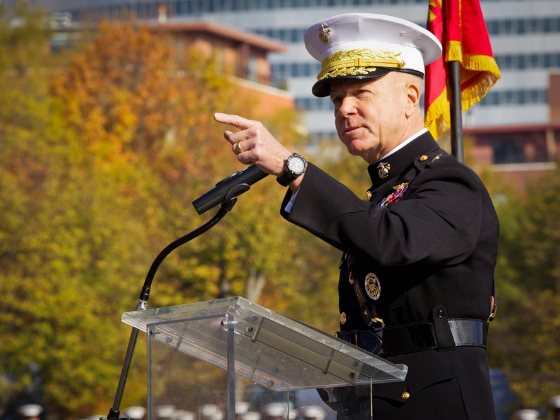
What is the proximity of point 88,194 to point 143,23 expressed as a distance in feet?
100.0

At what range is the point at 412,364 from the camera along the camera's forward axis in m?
5.64

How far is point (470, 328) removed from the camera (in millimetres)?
5785

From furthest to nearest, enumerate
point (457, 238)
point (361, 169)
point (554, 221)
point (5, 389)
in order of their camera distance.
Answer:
point (361, 169), point (554, 221), point (5, 389), point (457, 238)

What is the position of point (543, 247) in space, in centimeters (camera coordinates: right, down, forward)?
(724, 102, 5271)

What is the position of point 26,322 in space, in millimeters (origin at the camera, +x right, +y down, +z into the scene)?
(-5813, 2568, 43804)

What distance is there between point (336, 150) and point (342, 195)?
72.4 meters

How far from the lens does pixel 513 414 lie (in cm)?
4645

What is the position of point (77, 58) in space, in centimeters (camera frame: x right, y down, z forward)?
(-748, -559, 7076)

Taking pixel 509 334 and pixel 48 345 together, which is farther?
pixel 509 334

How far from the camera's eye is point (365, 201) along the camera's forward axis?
5.31m

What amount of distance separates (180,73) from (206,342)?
225ft

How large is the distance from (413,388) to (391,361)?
0.12 metres

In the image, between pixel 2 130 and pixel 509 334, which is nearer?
pixel 2 130

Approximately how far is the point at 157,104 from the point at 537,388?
27327 millimetres

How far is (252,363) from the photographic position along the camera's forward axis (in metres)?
5.55

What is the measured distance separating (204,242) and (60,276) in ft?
22.0

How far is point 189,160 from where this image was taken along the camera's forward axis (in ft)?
204

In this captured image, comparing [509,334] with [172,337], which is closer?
[172,337]

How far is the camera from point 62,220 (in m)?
45.3

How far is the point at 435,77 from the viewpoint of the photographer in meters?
8.94

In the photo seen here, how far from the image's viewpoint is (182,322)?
5322mm

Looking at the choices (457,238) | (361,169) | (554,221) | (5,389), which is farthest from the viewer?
(361,169)
